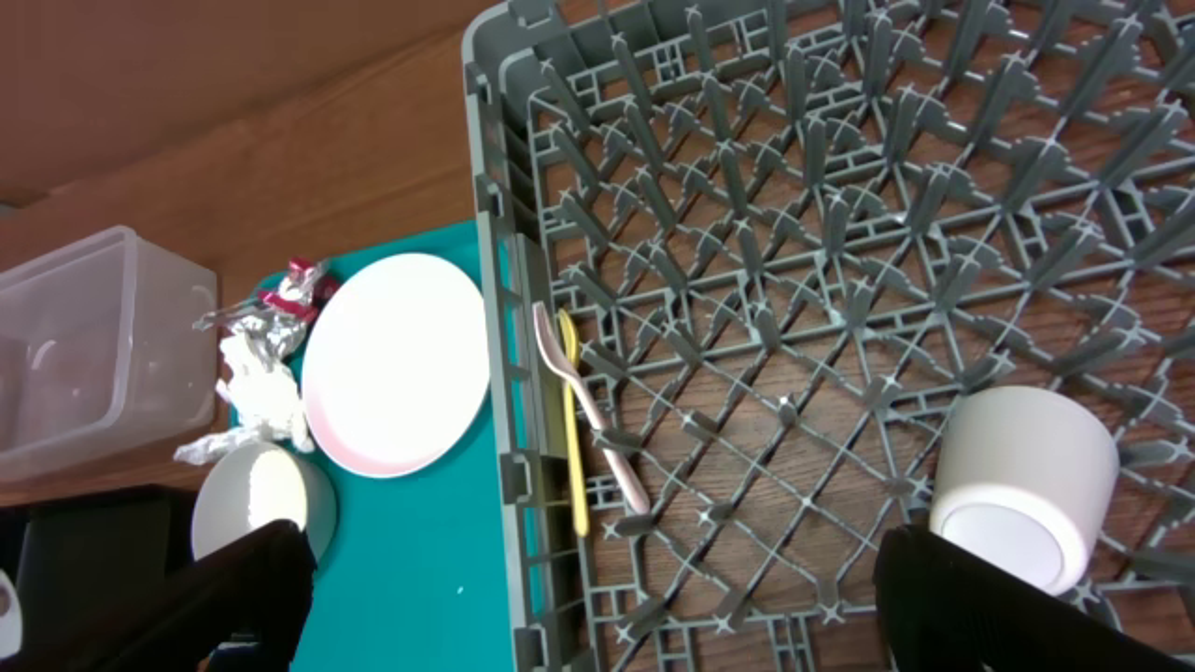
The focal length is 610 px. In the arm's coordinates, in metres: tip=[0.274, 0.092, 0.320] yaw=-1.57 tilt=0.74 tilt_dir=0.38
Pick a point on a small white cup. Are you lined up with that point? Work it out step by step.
Small white cup: pixel (1031, 463)
Spot straight below the gripper: (751, 503)
Gap right in the image ≈ 0.128 m
Gap up in the image ≈ 0.021 m
Image right, in the arm's axes = (cos(yaw), sin(yaw)) = (cos(-1.57), sin(-1.57)) = (0.001, -1.000)
Image up, in the arm's axes = (-sin(yaw), cos(yaw)) = (1.000, 0.001)
Move = gap right × image right + gap up × image up = 0.128 × (0.001, -1.000) + 0.021 × (1.000, 0.001) = (0.021, -0.128) m
New position = tip + move = (0.274, 0.092) + (0.021, -0.128) = (0.295, -0.036) m
Distance to move = √(0.021² + (-0.128)²) = 0.130 m
Lined up (within 0.02 m)? 0.130 ≥ 0.02, so no
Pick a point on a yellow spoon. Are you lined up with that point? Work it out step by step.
Yellow spoon: pixel (562, 316)
Spot straight below the gripper: (751, 503)
Gap right in the image ≈ -0.126 m
Gap up in the image ≈ 0.131 m
Image right, in the arm's axes = (cos(yaw), sin(yaw)) = (cos(-1.57), sin(-1.57)) = (0.001, -1.000)
Image up, in the arm's axes = (-sin(yaw), cos(yaw)) = (1.000, 0.001)
Move = gap right × image right + gap up × image up = -0.126 × (0.001, -1.000) + 0.131 × (1.000, 0.001) = (0.131, 0.126) m
New position = tip + move = (0.274, 0.092) + (0.131, 0.126) = (0.405, 0.218) m
Distance to move = √(0.131² + 0.126²) = 0.182 m
Lined up (within 0.02 m)? 0.182 ≥ 0.02, so no
